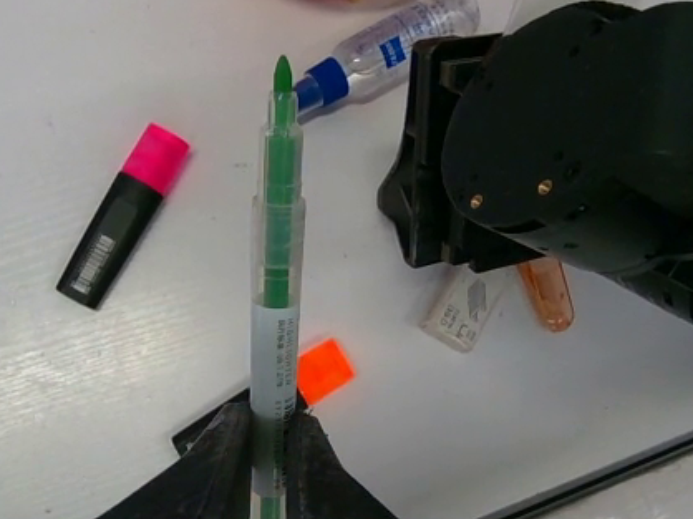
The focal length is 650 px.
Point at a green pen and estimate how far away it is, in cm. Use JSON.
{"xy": [276, 204], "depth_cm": 11.7}
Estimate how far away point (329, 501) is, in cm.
9.0
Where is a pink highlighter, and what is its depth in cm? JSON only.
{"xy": [143, 183], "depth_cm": 34.6}
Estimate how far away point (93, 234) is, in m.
0.344
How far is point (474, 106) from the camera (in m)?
0.183
